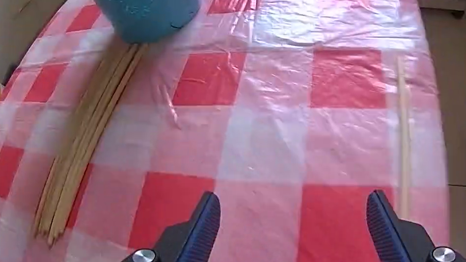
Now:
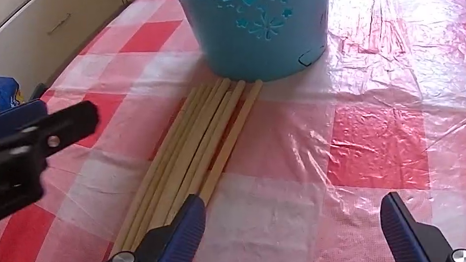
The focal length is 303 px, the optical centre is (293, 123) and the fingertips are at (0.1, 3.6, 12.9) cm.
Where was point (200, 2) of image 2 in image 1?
out of view
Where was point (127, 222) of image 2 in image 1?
[64, 143]
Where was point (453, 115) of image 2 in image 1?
[272, 53]
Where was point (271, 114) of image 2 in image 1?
[148, 64]
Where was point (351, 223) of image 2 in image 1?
[178, 127]
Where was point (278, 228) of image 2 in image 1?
[139, 133]
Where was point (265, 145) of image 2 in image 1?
[141, 84]
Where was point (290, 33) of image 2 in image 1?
[159, 8]
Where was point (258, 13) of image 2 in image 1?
[133, 0]
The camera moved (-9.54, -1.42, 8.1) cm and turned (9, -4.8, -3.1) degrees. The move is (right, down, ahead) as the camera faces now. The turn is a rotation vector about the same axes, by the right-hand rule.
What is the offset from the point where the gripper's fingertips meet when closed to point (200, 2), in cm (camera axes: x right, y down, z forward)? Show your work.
In image 1: out of view, so can't triangulate
Depth by eye ≈ 16.3 cm
Right of the camera ≈ -5.5 cm
Down from the camera ≈ -7.1 cm
Offset = (right, down, depth) − fingertips = (-5.5, -7.1, 16.3) − (0.1, 3.6, 12.9) = (-5.6, -10.7, 3.4) cm
If I closed now, would that point be between the fingertips? no
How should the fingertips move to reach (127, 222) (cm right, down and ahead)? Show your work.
In image 1: (64, 143)
Lens distortion: too large to triangulate
Depth by eye ≈ 14.5 cm
Right of the camera ≈ -9.3 cm
Down from the camera ≈ 5.6 cm
Offset = (right, down, depth) − fingertips = (-9.3, 5.6, 14.5) − (0.1, 3.6, 12.9) = (-9.4, 2.0, 1.6) cm
If I closed now, would that point be between the fingertips? no
